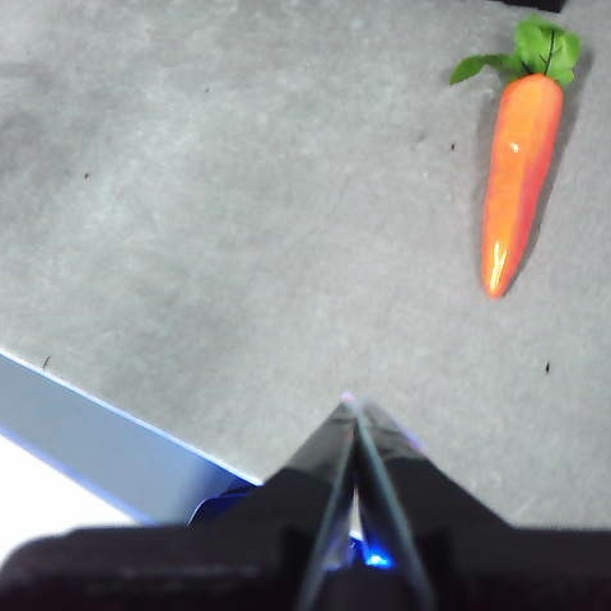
Question: what in-plane offset gets the end effector aligned with the carrot at column 541, row 64 in the wrist cam view
Answer: right 4.7 inches and up 3.2 inches

Question: What is the projected distance from the fingertips to the carrot at column 541, row 64 along the approach direction?
Answer: 11.2 inches

